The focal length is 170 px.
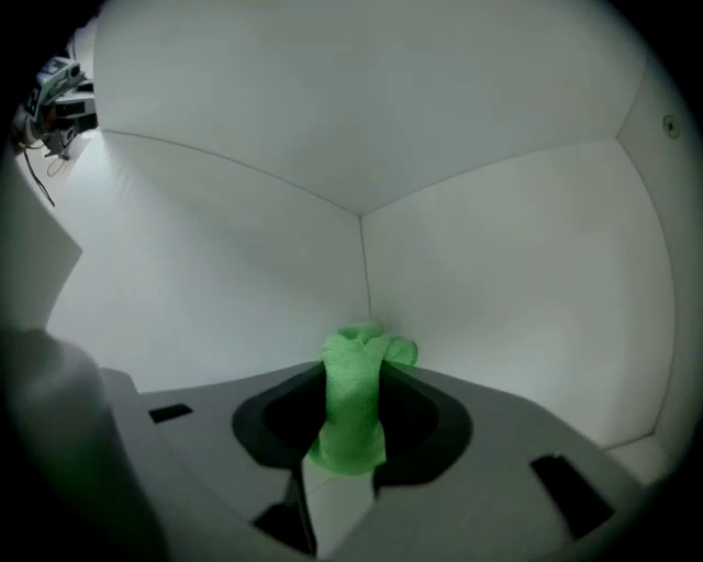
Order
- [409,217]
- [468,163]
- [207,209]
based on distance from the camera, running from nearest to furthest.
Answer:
[207,209] < [468,163] < [409,217]

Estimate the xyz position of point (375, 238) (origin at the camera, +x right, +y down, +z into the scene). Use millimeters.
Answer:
(23, -45, 177)

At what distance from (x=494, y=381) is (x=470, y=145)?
0.184m

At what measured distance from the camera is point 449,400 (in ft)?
0.167

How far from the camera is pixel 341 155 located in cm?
9.9

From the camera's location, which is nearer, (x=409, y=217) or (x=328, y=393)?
(x=328, y=393)

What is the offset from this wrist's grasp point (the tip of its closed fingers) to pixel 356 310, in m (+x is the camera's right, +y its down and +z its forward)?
(0.009, -0.024, 0.052)

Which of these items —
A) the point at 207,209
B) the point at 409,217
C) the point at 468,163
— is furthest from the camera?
the point at 409,217

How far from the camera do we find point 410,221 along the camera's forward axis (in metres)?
0.152

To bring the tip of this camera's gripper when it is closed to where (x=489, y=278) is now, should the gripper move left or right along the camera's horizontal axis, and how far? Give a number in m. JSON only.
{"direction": "right", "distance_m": 0.112}

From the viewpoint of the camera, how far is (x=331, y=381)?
85 millimetres

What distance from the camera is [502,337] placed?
9.9 centimetres

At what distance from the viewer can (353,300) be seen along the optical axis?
15.7cm

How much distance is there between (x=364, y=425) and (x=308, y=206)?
0.164m

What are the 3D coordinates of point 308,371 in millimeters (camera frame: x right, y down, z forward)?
(-24, 48, 79)

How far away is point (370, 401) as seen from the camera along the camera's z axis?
0.084 meters

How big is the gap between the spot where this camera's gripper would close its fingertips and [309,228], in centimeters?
10.3

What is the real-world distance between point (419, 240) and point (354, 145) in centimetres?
9.7

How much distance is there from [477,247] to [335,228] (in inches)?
4.94

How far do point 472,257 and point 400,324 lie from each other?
0.294ft

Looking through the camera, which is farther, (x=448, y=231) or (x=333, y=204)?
(x=333, y=204)

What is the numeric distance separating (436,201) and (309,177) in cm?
11.3

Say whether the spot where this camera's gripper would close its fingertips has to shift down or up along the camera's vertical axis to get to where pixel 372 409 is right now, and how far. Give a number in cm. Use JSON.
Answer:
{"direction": "down", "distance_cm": 2.4}

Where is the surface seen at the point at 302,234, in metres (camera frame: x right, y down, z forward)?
(-0.041, -0.037, 0.126)

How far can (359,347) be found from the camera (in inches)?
3.67

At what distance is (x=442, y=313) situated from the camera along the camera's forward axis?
0.133 metres

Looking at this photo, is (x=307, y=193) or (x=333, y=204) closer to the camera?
(x=307, y=193)
